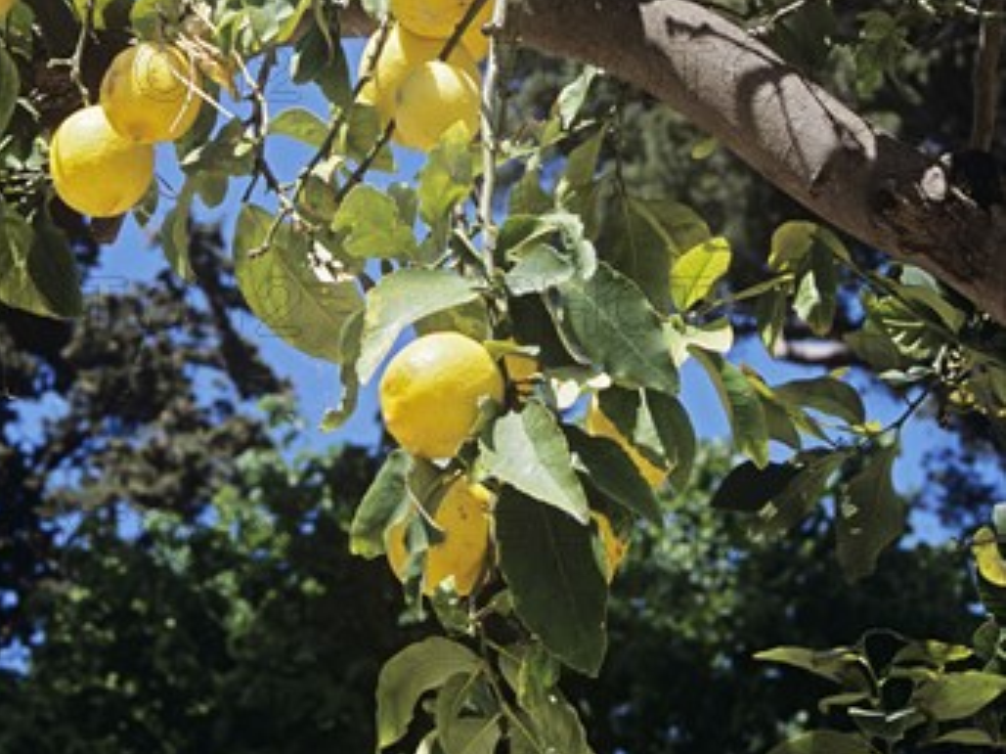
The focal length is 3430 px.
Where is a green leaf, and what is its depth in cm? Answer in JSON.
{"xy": [552, 579], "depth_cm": 173.5}
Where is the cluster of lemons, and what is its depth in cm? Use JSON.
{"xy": [441, 432], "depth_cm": 172.9}
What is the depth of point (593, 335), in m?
1.725
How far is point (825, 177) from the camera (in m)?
2.247
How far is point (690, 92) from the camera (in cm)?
230.0
